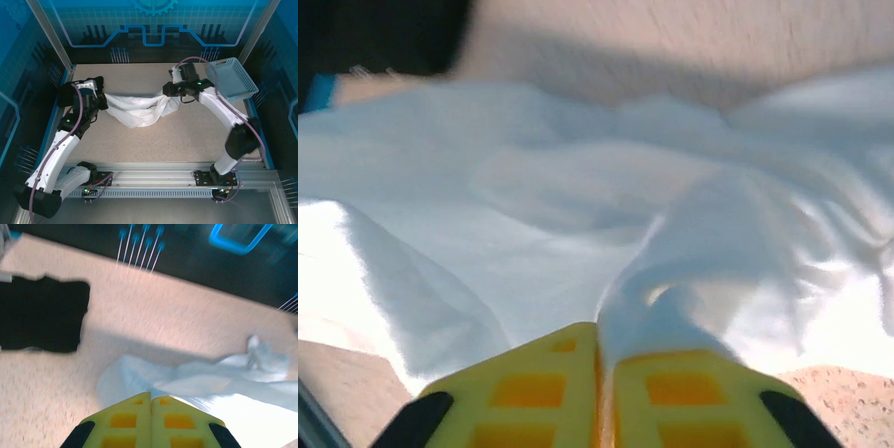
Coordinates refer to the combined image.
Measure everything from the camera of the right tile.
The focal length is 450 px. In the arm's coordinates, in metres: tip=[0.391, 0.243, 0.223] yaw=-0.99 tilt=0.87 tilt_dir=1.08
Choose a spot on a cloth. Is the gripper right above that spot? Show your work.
Cloth: at (572, 197)
Spot straight below the gripper: (765, 319)
Offset right in the picture ≈ -0.127 m
Offset up in the picture ≈ 0.084 m
Picture right, in the arm's axes = (cos(yaw), sin(yaw)) = (cos(-0.99), sin(-0.99)) = (0.549, -0.836)
Picture up, in the arm's axes = (-sin(yaw), cos(yaw)) = (0.836, 0.549)
Move = offset right · picture right + offset up · picture up = -0.127 · (0.549, -0.836) + 0.084 · (0.836, 0.549) = (0.001, 0.152) m
New position = tip + move = (0.391, 0.243) + (0.001, 0.152) = (0.392, 0.395) m
Length of the move = √(0.001² + 0.152²) = 0.152 m
Lined up (within 0.02 m)? 0.152 ≥ 0.02, so no
